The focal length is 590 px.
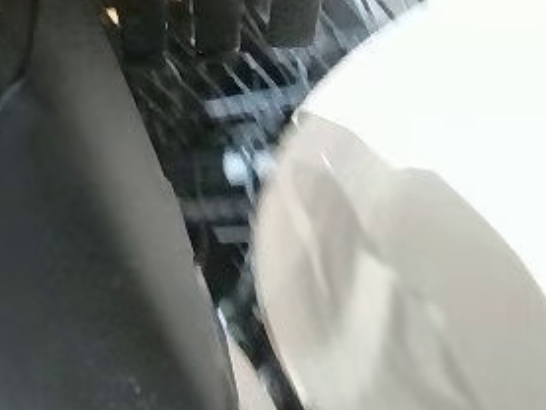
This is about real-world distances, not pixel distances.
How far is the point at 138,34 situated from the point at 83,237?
0.244ft

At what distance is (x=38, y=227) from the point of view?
0.204 feet

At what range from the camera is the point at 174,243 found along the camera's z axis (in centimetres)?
8.9

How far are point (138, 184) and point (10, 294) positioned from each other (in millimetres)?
21

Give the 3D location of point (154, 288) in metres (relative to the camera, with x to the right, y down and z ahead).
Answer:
(-0.017, 0.012, 0.083)

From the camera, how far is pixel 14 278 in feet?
0.21

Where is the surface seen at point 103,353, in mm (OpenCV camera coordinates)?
(-23, 21, 81)

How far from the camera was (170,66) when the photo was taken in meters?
0.14

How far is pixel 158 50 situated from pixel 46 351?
0.261 ft

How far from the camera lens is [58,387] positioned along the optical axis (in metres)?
0.08

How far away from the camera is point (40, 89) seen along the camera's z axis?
0.173 feet

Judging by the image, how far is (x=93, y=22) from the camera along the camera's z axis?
0.06 metres

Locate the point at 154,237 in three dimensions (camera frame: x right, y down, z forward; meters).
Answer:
(-0.016, 0.005, 0.081)

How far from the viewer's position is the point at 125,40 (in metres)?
0.13

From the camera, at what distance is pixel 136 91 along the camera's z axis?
5.04 inches
